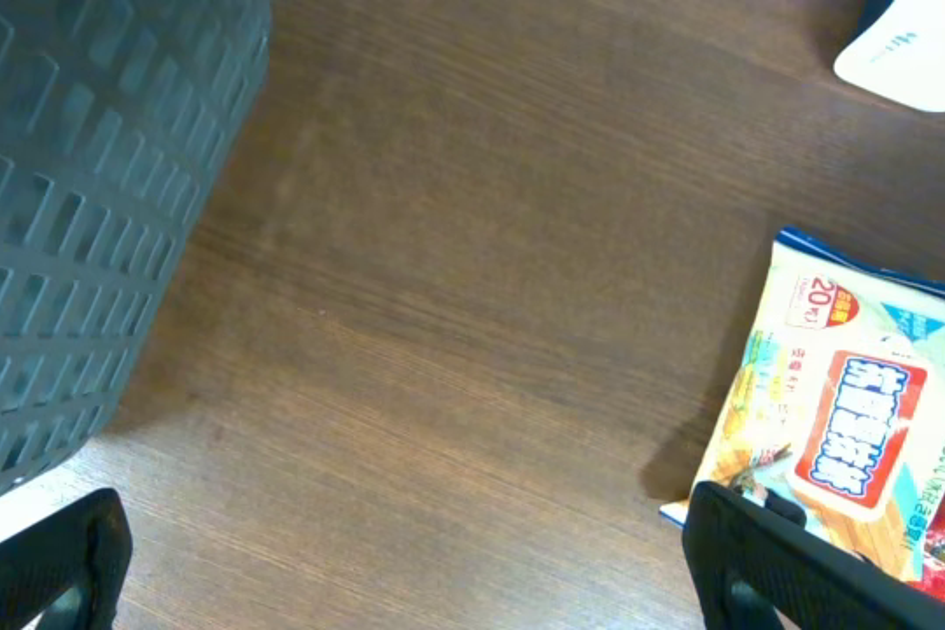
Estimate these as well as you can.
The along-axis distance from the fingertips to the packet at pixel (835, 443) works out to 8.5in.
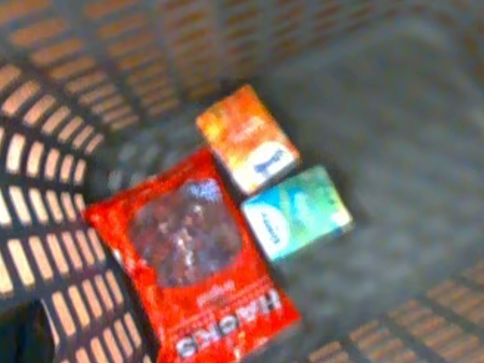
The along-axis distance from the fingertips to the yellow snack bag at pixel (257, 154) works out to 11.0in.
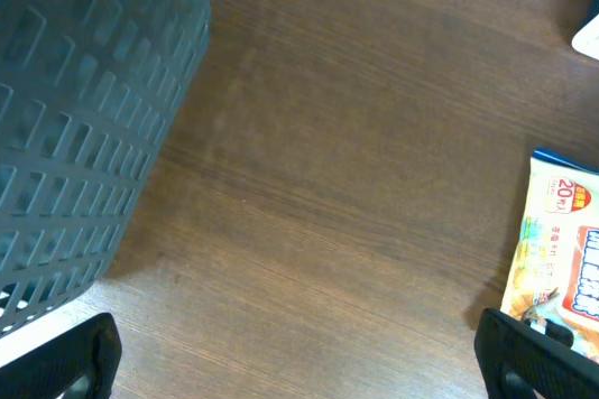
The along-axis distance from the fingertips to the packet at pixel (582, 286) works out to 8.4in.
